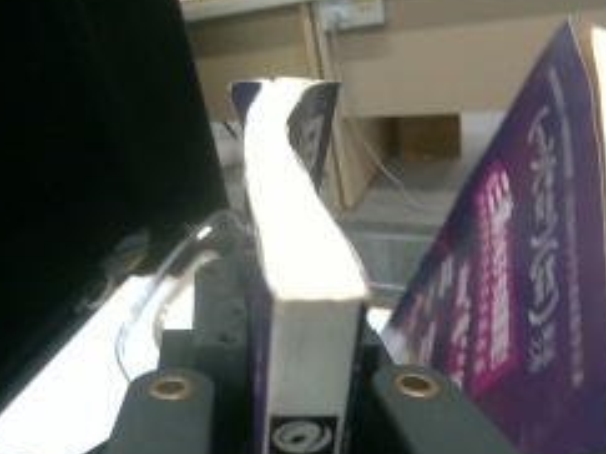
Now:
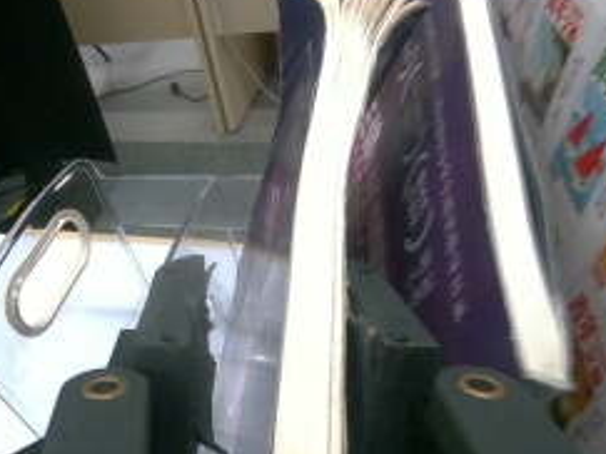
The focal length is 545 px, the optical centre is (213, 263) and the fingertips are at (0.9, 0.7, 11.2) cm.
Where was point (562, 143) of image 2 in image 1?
out of view
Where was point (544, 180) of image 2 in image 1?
out of view
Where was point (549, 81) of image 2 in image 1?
out of view
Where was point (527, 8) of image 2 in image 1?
out of view
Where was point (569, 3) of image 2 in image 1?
out of view
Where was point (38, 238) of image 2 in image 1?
[176, 282]
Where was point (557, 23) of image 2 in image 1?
out of view
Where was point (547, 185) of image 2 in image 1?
out of view
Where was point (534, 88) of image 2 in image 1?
out of view
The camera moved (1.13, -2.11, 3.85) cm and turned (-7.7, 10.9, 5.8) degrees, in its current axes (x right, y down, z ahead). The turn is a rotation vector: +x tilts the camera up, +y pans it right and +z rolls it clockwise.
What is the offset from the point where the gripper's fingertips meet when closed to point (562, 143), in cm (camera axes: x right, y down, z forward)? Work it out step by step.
Same point in image 1: out of view, so can't triangulate
Estimated depth: about 12.2 cm
Right of the camera = (x - centre x) * depth / focal length = (562 - 213) * 12.2 / 545 = 7.8 cm
Down from the camera = (y - centre y) * depth / focal length = (143 - 263) * 12.2 / 545 = -2.7 cm
From the fingertips = (right, down, depth) - fingertips = (7.8, -2.7, 12.2) - (0.9, 0.7, 11.2) = (6.9, -3.4, 1.0) cm
Is that point where the fingertips would close? no
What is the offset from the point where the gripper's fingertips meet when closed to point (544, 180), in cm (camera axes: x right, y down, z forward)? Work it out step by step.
Same point in image 1: out of view, so can't triangulate
Estimated depth: about 12.9 cm
Right of the camera = (x - centre x) * depth / focal length = (544 - 213) * 12.9 / 545 = 7.8 cm
Down from the camera = (y - centre y) * depth / focal length = (180 - 263) * 12.9 / 545 = -2.0 cm
From the fingertips = (right, down, depth) - fingertips = (7.8, -2.0, 12.9) - (0.9, 0.7, 11.2) = (6.9, -2.7, 1.7) cm
Is that point where the fingertips would close? no
